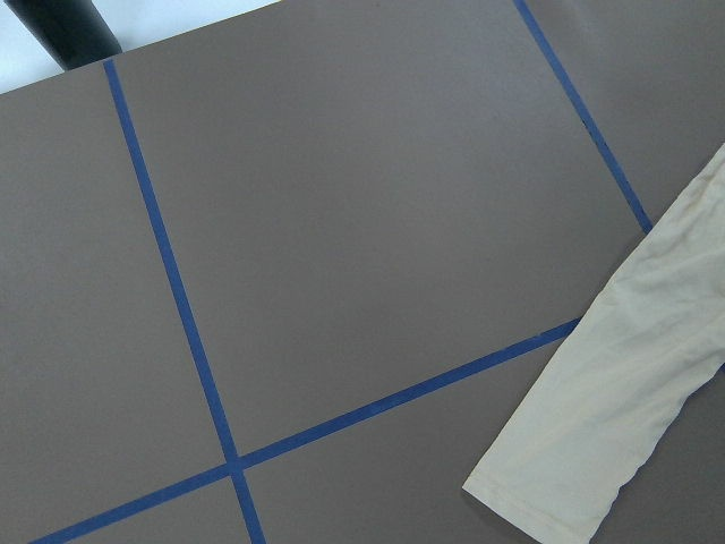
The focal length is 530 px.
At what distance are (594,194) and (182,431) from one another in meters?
0.402

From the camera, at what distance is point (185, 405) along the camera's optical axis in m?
0.419

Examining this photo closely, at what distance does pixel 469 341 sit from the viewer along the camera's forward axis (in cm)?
43.4

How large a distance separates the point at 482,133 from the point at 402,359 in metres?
0.220

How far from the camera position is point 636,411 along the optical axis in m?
0.416

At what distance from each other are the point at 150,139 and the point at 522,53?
36.0 cm

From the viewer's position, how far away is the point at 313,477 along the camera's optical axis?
1.332ft

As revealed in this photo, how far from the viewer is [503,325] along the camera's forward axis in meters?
0.437

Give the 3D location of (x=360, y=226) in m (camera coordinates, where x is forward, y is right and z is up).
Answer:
(0.459, -0.002, 0.043)

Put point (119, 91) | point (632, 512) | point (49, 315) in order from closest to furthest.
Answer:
point (632, 512) → point (49, 315) → point (119, 91)

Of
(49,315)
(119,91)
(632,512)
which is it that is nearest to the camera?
(632,512)

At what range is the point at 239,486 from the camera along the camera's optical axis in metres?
0.404

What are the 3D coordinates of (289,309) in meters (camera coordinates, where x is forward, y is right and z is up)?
(0.439, -0.062, -0.029)

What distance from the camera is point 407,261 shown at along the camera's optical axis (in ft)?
1.480

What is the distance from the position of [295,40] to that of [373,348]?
12.03 inches

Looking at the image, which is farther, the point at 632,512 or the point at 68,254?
the point at 68,254

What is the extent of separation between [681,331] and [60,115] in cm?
57.8

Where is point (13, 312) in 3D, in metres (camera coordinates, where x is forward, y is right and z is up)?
(0.436, -0.291, -0.031)

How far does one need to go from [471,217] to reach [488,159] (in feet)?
0.193

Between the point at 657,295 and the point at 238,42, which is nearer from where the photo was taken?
the point at 657,295

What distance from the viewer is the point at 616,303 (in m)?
0.440

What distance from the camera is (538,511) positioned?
1.298 ft

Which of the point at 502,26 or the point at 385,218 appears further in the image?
the point at 502,26
